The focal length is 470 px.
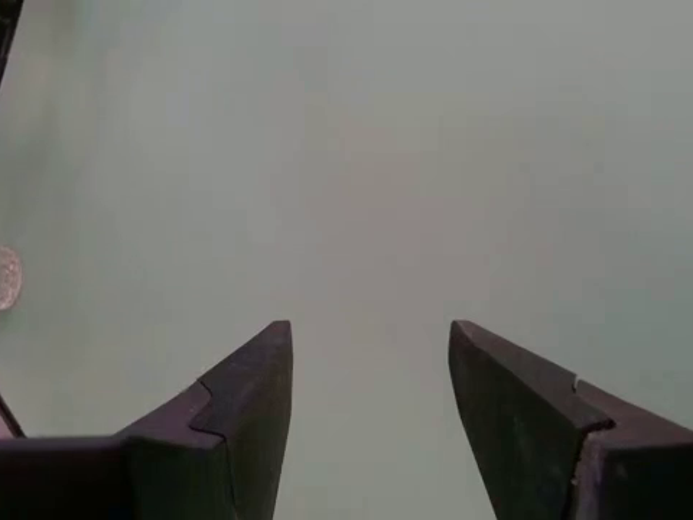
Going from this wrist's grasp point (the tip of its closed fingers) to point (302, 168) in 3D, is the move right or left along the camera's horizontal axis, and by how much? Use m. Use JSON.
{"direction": "left", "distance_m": 0.035}

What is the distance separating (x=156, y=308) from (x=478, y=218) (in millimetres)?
240

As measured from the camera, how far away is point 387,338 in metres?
0.247

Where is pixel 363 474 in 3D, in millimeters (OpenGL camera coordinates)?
(9, -114, -250)

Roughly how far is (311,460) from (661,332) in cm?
18.6

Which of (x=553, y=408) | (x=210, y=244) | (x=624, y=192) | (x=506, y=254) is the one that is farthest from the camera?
(x=210, y=244)

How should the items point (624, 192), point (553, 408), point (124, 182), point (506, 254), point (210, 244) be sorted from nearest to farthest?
point (553, 408) → point (624, 192) → point (506, 254) → point (210, 244) → point (124, 182)

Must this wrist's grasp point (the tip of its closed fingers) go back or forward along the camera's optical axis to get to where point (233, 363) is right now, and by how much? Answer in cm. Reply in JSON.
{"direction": "back", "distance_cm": 3.0}

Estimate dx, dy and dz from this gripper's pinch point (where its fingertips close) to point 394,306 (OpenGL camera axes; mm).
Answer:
(17, -6, -137)

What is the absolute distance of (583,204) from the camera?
0.204m

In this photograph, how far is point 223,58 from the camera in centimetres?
32.1

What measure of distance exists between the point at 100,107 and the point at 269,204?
0.688 ft

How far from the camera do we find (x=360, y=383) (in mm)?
254

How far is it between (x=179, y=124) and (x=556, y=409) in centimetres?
33.4

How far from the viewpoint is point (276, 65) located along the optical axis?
0.297m

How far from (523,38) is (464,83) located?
0.032 metres

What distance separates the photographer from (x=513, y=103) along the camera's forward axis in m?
0.222

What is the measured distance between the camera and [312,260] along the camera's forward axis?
0.274m

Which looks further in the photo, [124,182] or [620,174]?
[124,182]

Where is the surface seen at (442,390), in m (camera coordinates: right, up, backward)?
(0.047, -0.064, -0.231)

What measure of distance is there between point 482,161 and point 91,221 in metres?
0.324

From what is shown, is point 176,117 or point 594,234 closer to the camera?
point 594,234

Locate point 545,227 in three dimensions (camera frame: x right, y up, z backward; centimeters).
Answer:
(8.9, 1.5, -21.2)

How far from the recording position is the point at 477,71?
23.2 centimetres

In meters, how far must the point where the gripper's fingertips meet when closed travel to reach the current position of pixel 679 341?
0.143

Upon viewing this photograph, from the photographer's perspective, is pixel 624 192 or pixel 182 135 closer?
pixel 624 192

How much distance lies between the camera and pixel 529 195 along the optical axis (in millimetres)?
216
